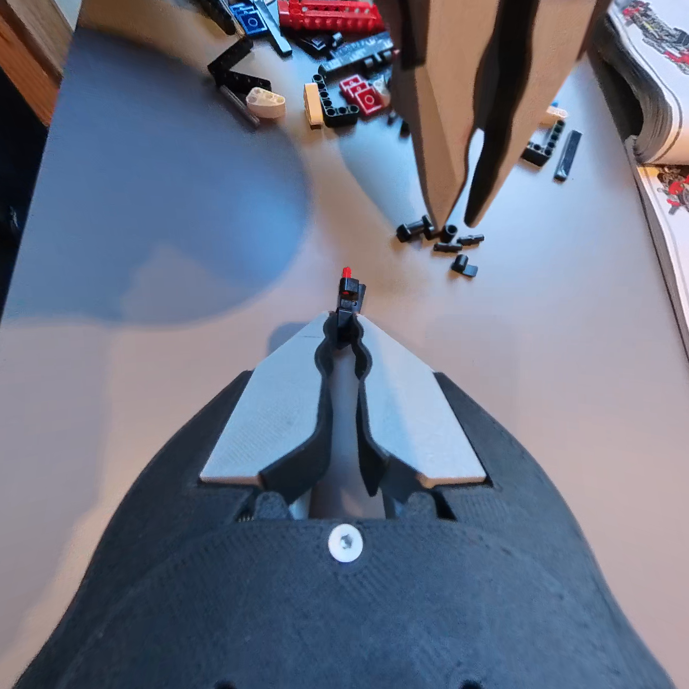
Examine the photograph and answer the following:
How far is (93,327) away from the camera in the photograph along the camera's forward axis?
0.149 m

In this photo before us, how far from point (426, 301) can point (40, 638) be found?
22.5 centimetres

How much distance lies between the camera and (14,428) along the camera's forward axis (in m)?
0.133

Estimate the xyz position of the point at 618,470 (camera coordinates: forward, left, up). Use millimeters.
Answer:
(150, -142, -66)

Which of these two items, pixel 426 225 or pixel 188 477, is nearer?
pixel 188 477

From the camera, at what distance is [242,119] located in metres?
0.194

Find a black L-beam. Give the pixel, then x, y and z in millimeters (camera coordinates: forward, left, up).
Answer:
(236, 79), at (194, 73, 178)

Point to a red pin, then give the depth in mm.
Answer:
(346, 271), 158 mm

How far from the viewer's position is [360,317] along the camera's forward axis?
129 mm

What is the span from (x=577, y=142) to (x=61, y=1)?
6.025 ft

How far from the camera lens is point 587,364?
0.166m

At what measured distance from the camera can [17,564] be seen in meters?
0.119

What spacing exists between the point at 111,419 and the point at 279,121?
208mm

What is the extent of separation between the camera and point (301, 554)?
0.158ft

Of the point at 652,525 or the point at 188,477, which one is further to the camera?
the point at 652,525

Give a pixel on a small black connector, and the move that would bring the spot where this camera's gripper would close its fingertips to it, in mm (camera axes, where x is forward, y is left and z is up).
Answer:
(350,293), offset (2, -4, 14)

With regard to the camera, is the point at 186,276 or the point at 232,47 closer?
the point at 186,276

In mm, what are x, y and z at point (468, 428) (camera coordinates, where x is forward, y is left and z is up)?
(76, -33, -22)

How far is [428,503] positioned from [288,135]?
0.741ft

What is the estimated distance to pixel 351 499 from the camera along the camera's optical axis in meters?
0.137

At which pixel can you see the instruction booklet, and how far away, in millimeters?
(664, 93), 189 millimeters
